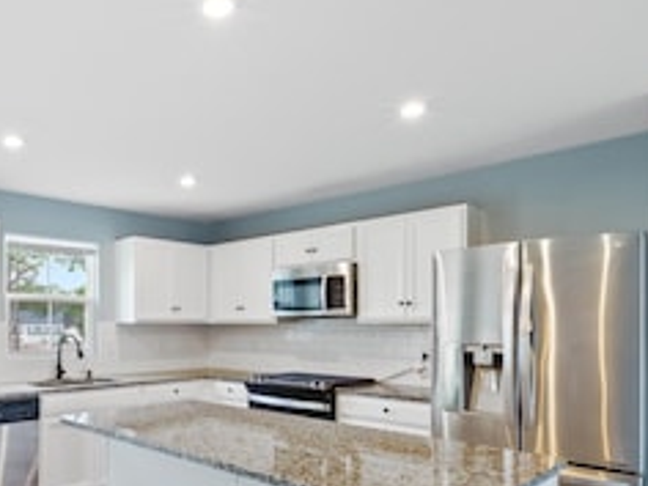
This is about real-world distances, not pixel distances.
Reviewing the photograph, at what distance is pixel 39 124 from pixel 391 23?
182cm

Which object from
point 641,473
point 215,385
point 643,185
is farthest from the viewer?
point 215,385

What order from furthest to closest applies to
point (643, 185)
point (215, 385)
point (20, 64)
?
point (215, 385) > point (643, 185) > point (20, 64)

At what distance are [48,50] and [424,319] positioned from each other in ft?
9.92

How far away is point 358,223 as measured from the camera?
15.5 feet

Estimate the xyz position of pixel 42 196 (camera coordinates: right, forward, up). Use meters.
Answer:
(-2.32, 4.43, 0.39)

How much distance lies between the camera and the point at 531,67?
2945 mm

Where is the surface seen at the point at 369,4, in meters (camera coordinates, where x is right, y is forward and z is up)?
(0.09, 2.25, 0.78)

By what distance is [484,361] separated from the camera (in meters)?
3.42

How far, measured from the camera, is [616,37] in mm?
2741

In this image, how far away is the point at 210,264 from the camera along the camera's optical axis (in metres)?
5.57

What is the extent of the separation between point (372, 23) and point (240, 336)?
12.7ft

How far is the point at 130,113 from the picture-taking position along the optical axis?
2.98 m

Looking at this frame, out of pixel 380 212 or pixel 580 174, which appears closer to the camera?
pixel 580 174

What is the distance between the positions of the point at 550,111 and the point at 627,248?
32.8 inches

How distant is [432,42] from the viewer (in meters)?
2.60

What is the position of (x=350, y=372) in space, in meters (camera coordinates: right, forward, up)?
(0.13, 4.98, -1.11)

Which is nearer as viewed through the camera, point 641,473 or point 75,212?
point 641,473

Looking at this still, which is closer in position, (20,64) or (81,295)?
(20,64)

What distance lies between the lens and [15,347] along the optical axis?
13.7ft

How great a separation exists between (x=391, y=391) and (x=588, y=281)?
160cm

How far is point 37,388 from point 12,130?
1883 mm

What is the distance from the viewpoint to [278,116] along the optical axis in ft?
10.6
